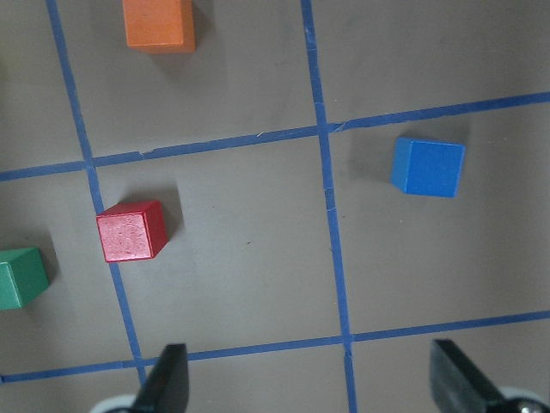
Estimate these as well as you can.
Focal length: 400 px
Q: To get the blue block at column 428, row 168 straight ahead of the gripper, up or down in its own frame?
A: up
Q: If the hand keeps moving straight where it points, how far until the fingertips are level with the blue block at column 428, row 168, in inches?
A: 8.4 inches
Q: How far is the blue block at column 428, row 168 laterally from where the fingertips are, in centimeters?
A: right: 12.5 centimeters
